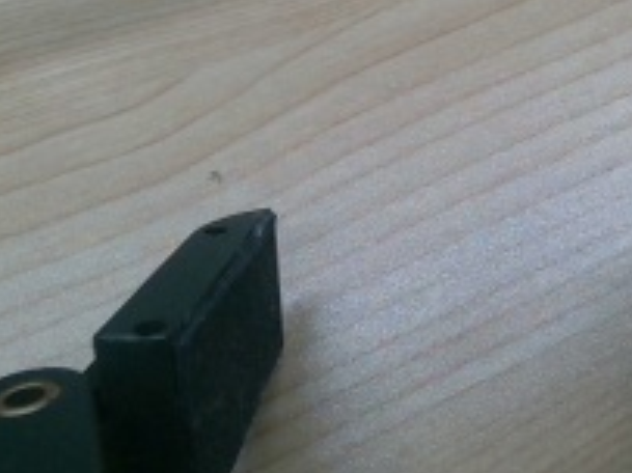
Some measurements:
From where this photo was taken, how far away is the surface at 73,197? That's 13 centimetres.
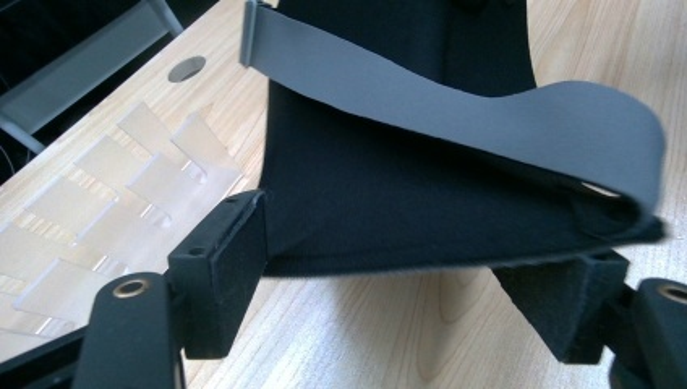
From where this photo was taken, how far away is the surface at 634,85? That's 23 centimetres.
